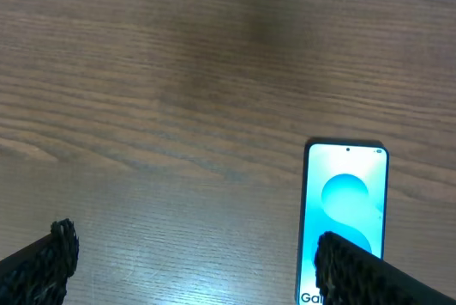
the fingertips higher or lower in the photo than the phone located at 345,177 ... Lower
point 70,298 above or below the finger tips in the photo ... Below
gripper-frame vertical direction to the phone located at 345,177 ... Down
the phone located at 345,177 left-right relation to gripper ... Right
